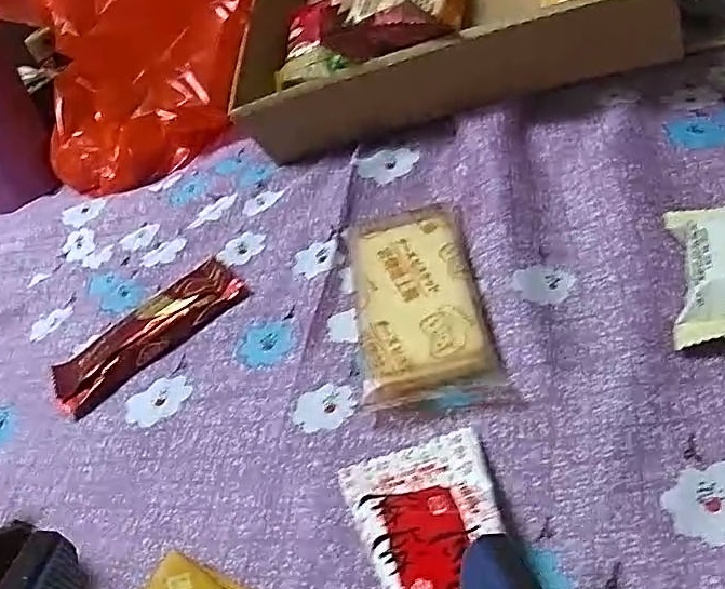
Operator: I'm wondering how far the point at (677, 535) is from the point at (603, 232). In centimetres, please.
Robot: Best guess: 10.6 cm.
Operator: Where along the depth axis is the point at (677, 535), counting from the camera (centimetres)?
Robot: I'd say 13.7 cm.
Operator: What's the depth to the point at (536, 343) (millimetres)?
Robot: The depth is 190 mm.
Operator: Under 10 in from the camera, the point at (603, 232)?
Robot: Yes
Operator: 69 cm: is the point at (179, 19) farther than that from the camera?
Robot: No
